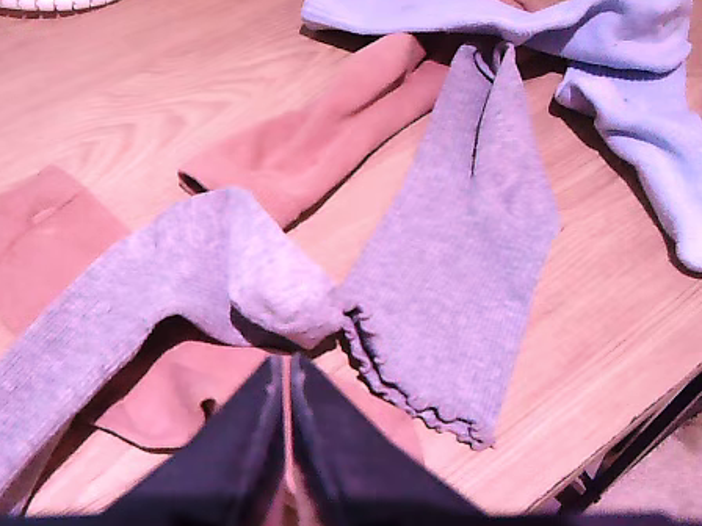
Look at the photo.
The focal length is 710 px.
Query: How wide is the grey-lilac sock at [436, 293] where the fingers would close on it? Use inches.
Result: I'd put it at 3.0 inches.
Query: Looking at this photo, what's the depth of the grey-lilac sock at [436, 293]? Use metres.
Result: Somewhere near 0.332 metres.
